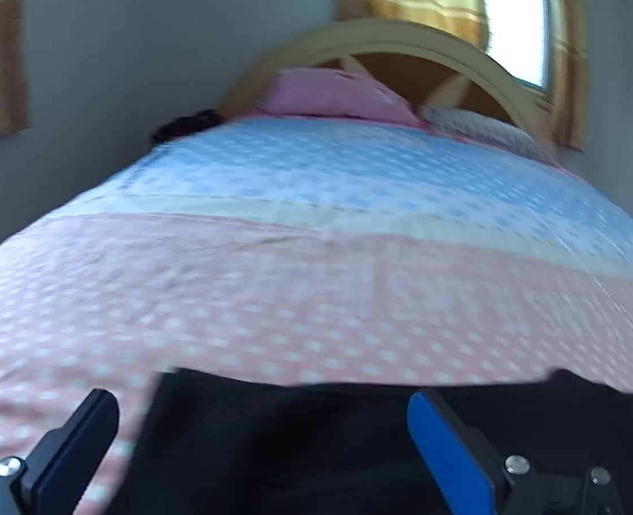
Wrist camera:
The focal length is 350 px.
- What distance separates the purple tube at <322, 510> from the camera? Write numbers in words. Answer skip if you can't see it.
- skip
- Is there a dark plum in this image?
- no
- Give the pixel coordinates of the bed. Answer skip if you can't see it.
- <271, 303>
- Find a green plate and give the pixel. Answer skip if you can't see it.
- skip
- Give the pixel coordinates of the pink pillow. Answer skip if you can't see it.
- <333, 95>
